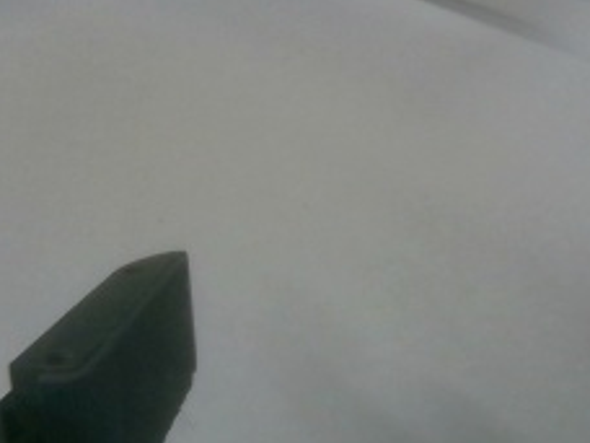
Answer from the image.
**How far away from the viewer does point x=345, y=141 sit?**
~20.6cm

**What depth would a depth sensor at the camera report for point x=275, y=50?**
~24.5cm

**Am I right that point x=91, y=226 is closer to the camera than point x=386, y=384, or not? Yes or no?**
no

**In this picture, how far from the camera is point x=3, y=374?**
~16.5cm

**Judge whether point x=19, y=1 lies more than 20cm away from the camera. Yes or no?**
yes

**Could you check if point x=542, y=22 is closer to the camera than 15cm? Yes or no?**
no

